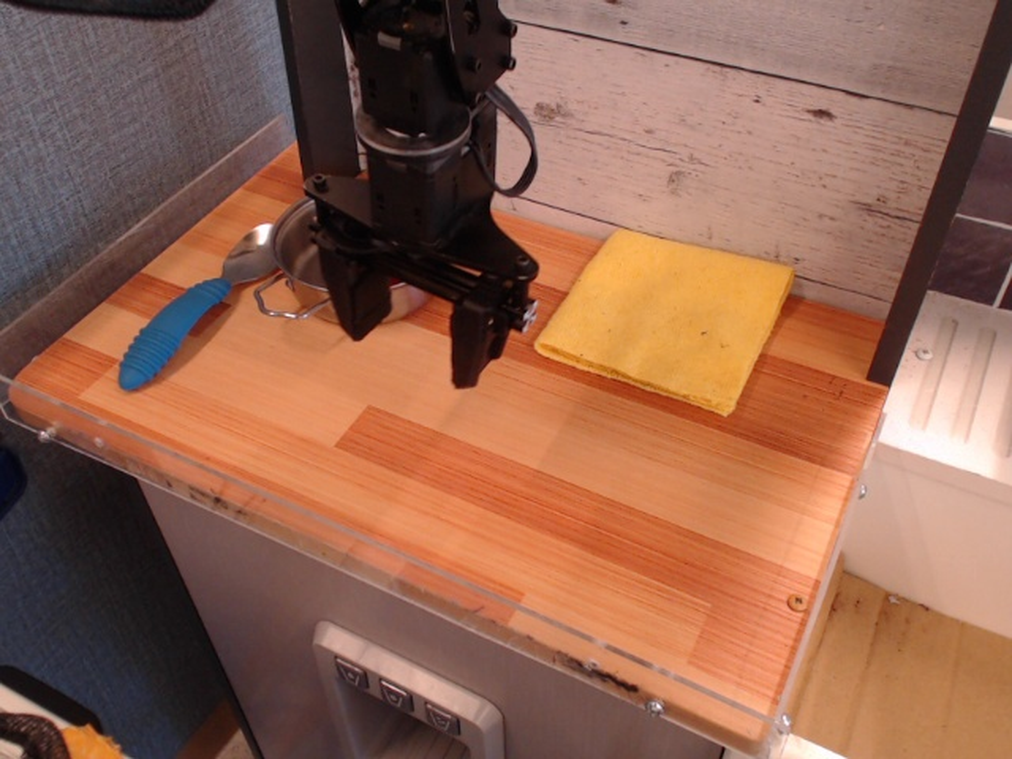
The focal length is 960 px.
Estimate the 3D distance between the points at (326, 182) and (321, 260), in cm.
3.0
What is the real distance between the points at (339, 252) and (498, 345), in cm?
7.5
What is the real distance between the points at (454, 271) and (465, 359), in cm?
3.5
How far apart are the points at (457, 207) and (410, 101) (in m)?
0.054
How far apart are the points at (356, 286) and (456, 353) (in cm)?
5.3
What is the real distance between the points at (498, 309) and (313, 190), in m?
0.087
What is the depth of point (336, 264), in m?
0.380
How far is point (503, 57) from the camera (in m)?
0.321
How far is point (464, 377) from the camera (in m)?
0.384
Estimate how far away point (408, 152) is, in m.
0.315
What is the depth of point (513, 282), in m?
0.345
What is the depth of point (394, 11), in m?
0.308
